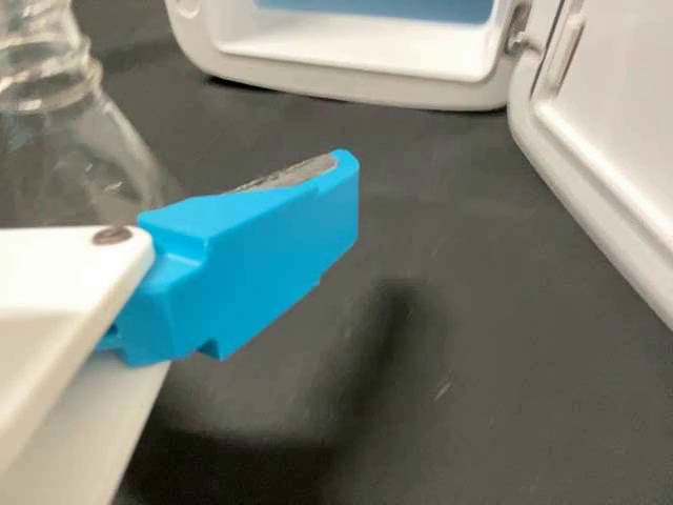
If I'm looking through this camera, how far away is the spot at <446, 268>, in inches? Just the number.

9.3

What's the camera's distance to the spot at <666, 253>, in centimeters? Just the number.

20.3

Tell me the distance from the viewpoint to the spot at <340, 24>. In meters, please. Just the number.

0.381

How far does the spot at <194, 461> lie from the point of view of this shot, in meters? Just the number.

0.174

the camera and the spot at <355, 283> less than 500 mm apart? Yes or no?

Yes.

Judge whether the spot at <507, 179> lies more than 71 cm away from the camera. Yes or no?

No.

